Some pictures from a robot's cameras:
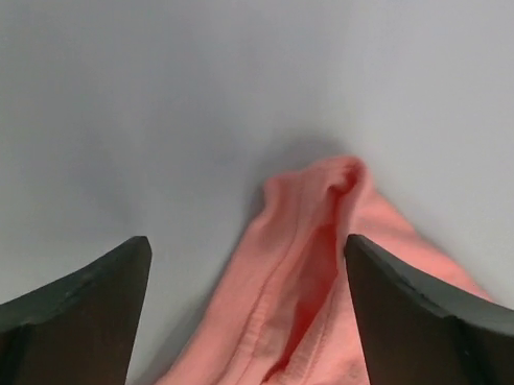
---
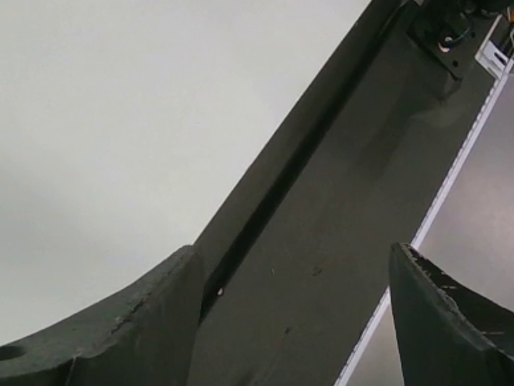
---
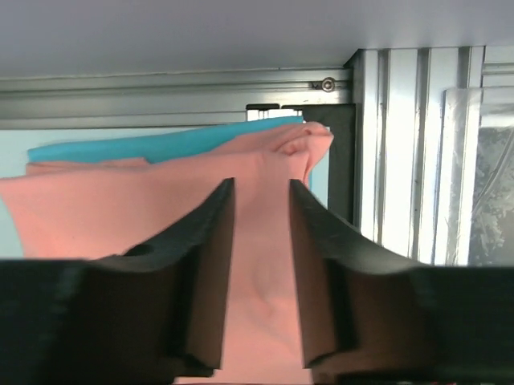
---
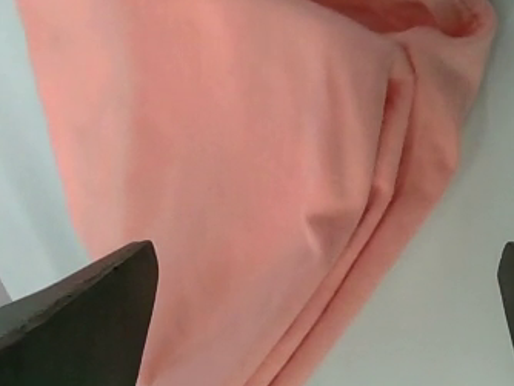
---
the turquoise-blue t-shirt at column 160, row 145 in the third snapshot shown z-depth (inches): 10.0
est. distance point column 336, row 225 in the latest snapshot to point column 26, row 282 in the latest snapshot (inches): 18.6
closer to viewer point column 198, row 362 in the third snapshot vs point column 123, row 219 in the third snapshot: point column 198, row 362 in the third snapshot
